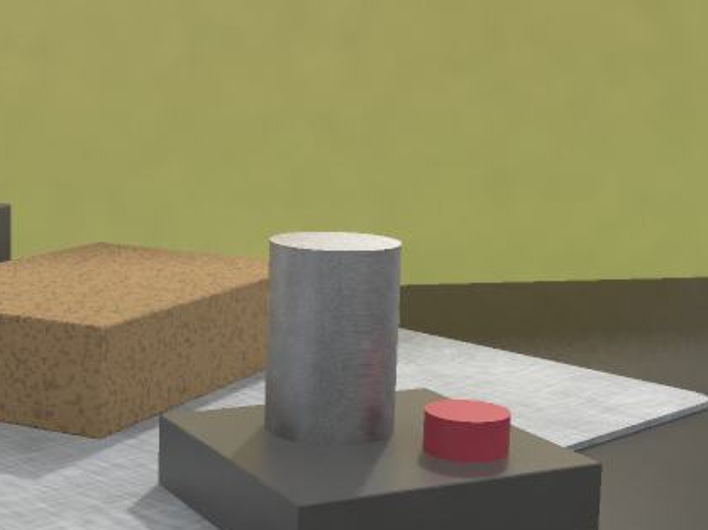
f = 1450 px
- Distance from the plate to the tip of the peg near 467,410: 0.5 inches
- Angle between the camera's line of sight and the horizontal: 9°
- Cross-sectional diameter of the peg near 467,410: 1.1 inches
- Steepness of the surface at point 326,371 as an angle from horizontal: 90°
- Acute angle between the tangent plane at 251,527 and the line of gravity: 0°
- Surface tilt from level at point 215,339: 90°
